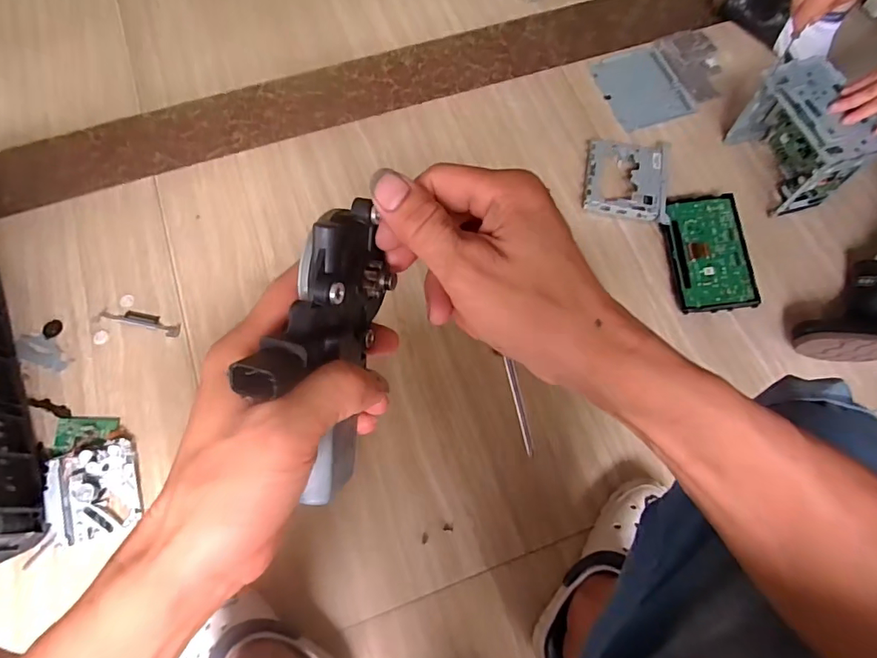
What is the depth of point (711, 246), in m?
0.814
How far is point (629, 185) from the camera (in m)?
0.859
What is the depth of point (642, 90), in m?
0.952
